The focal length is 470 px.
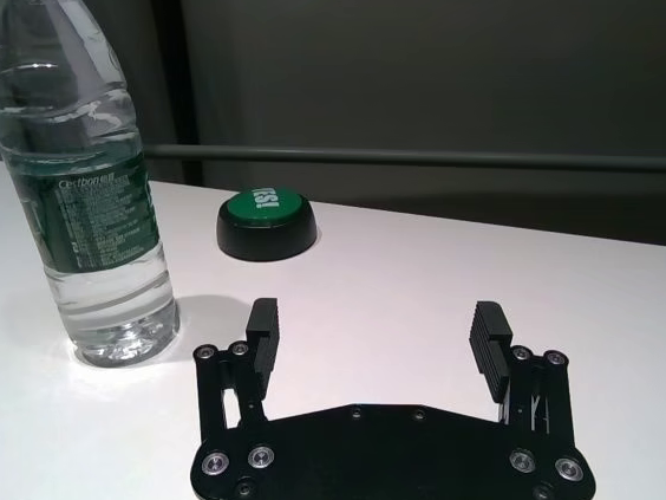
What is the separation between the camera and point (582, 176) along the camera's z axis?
2.869 ft

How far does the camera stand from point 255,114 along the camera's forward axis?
0.926 metres

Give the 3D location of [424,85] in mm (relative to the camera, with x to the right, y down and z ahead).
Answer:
(167, -299, 845)

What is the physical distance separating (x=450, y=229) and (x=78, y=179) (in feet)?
1.013

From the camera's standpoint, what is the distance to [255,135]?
951 mm

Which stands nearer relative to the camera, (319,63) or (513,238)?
(513,238)

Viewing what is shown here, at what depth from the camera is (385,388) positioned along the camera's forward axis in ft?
0.860

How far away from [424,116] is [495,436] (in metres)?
0.835

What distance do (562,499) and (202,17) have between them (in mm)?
942

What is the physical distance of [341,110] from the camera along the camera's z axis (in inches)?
35.20

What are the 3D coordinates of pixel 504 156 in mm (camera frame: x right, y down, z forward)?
(261, -141, 698)

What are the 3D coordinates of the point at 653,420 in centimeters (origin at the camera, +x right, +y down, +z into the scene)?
(17.0, 9.0, 23.8)

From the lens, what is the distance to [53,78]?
0.197m

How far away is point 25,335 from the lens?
0.307m

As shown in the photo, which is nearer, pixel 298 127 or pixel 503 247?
pixel 503 247

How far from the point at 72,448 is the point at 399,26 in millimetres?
789

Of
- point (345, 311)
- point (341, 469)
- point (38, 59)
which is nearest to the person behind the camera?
point (341, 469)

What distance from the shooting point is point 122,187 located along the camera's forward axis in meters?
0.229

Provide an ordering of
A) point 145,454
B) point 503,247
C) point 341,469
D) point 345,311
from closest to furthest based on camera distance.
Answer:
1. point 341,469
2. point 145,454
3. point 345,311
4. point 503,247

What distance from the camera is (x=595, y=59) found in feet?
2.553

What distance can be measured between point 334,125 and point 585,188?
0.500 meters

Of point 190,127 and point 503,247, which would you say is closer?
point 503,247

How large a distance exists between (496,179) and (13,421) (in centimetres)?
86.1
